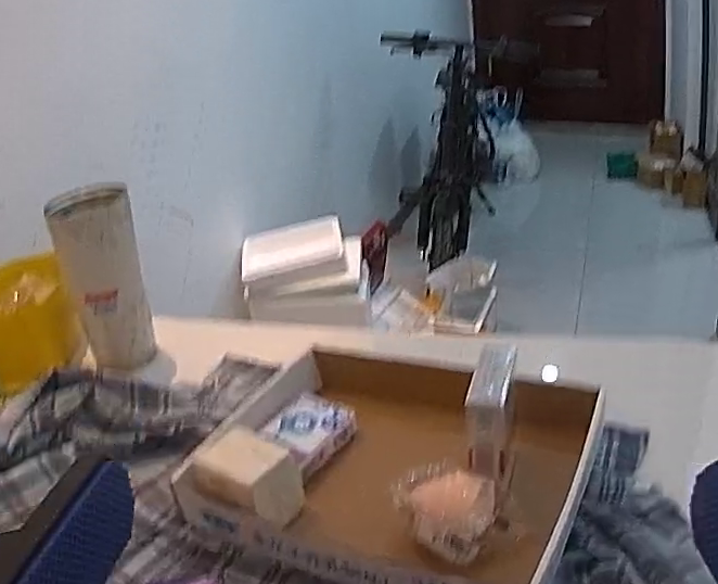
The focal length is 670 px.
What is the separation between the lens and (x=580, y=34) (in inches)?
147.27

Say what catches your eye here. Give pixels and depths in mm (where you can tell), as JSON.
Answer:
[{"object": "plaid shirt", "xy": [148, 475], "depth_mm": 477}, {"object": "cardboard tray", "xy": [556, 524]}]

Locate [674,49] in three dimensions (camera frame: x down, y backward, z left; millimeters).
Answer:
(-1370, -3297, -1771)

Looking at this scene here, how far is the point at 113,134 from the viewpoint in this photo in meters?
1.197

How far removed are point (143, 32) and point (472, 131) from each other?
5.148 feet

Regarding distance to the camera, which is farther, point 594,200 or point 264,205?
point 594,200

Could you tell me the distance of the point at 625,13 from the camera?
357.4 centimetres

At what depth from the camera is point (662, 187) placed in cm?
293.8

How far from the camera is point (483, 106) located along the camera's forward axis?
9.526ft

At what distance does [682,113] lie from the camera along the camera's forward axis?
10.536ft

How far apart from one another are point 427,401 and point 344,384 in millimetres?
74

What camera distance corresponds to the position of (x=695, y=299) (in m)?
2.056

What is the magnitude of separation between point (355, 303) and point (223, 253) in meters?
0.344

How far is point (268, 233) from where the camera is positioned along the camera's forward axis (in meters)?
1.807

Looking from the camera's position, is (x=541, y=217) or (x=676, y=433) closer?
(x=676, y=433)

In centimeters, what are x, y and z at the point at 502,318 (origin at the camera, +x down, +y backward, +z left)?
(8.7, -212.8, -46.4)

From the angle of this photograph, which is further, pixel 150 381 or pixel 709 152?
pixel 709 152

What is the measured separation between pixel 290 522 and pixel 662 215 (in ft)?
8.863
